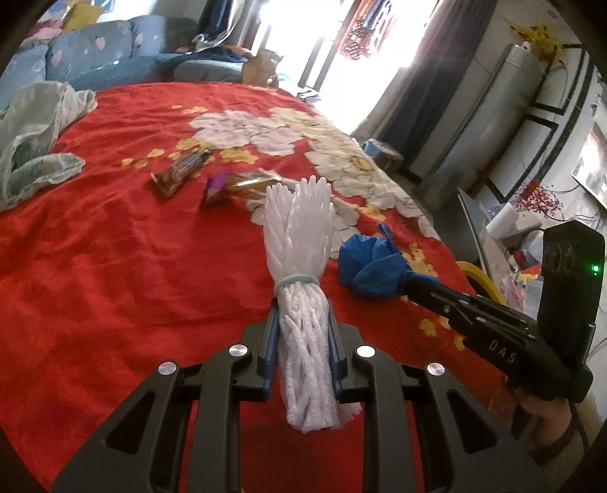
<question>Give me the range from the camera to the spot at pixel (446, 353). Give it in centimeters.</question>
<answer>16.5 cm</answer>
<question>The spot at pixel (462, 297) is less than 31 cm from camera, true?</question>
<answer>Yes</answer>
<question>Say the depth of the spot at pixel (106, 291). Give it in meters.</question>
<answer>0.105 m</answer>
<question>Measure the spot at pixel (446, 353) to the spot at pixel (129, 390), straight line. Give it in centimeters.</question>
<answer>23.7 cm</answer>
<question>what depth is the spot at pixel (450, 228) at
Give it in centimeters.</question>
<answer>108.1 cm</answer>
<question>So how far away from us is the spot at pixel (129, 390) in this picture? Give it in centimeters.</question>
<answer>7.8 cm</answer>
